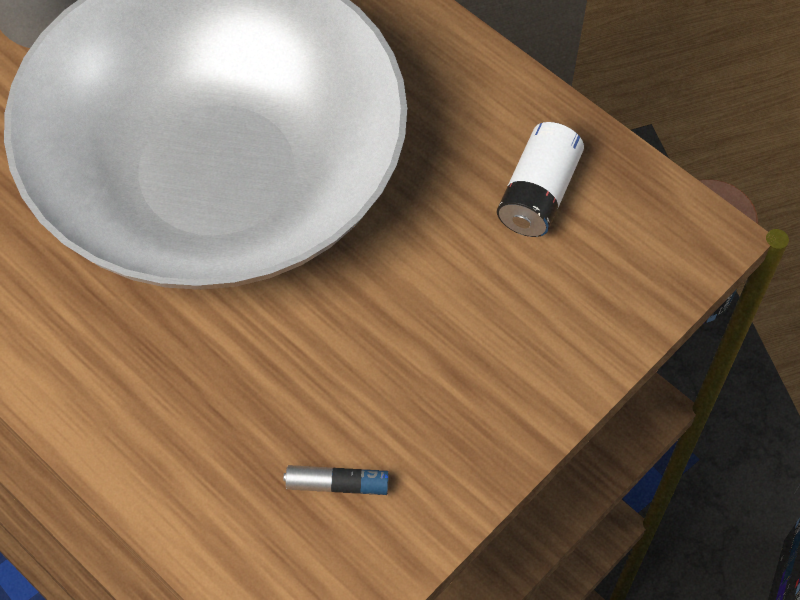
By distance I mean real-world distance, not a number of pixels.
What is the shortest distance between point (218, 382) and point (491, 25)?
3.173 ft

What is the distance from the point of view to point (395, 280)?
700 millimetres

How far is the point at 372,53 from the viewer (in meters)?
0.710

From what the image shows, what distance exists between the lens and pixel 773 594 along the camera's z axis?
122.0cm

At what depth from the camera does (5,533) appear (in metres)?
1.248

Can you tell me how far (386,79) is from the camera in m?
0.702

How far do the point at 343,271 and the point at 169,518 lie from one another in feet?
0.467

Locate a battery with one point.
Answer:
(336, 480)

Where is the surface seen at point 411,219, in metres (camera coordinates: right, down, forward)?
(0.005, -0.038, 0.717)

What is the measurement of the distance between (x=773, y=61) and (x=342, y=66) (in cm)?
211.8

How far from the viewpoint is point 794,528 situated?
1.228 metres

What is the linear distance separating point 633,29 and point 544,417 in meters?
2.166

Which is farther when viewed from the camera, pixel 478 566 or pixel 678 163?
pixel 678 163

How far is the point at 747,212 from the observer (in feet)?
4.198

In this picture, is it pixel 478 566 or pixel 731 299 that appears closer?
pixel 478 566

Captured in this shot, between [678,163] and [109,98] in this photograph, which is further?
[678,163]

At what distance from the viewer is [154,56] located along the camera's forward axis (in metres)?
0.740

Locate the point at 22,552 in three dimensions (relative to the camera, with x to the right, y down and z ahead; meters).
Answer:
(-0.312, 0.209, 1.240)
